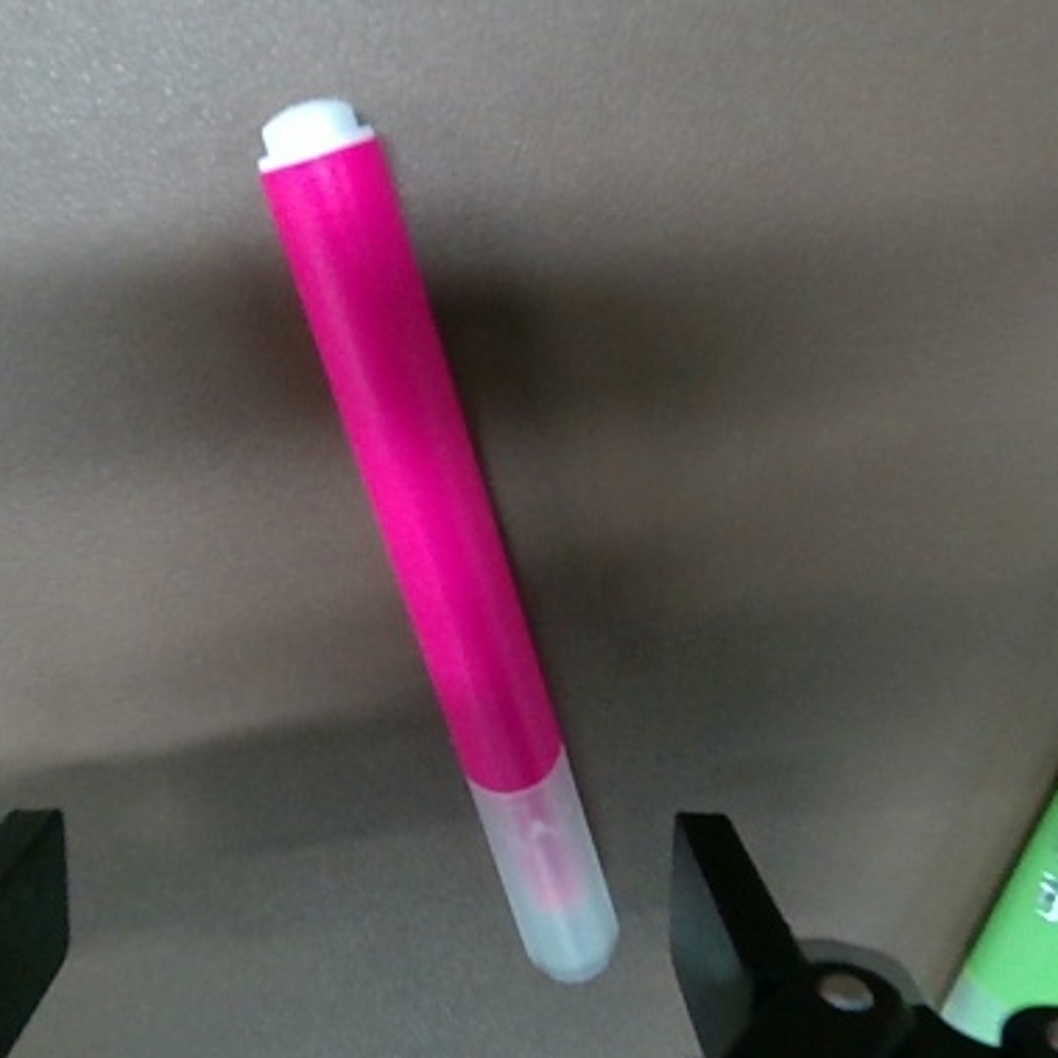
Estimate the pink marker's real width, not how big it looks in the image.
about 1.5 cm
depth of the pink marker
about 13.7 cm
